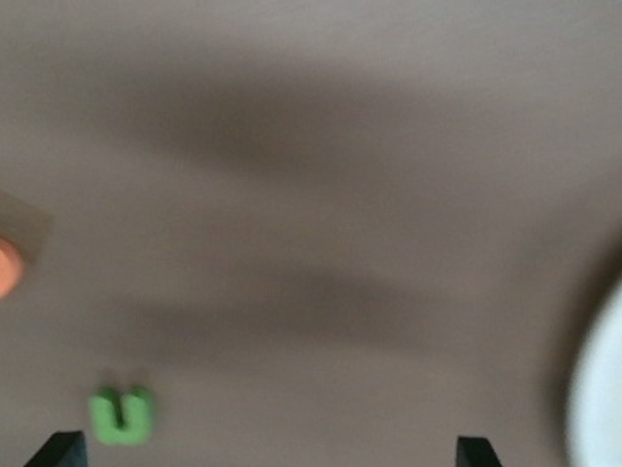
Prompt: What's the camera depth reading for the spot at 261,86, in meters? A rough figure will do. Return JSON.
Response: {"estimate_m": 0.23}

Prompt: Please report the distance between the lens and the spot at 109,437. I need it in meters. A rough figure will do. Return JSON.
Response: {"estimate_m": 0.27}

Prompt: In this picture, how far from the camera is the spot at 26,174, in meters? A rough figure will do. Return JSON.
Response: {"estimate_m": 0.24}

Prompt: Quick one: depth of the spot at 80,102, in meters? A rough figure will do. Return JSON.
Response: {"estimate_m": 0.24}

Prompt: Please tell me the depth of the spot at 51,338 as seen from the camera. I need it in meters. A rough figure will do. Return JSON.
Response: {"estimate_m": 0.27}

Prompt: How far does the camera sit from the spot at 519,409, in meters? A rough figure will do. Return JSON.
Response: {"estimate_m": 0.27}

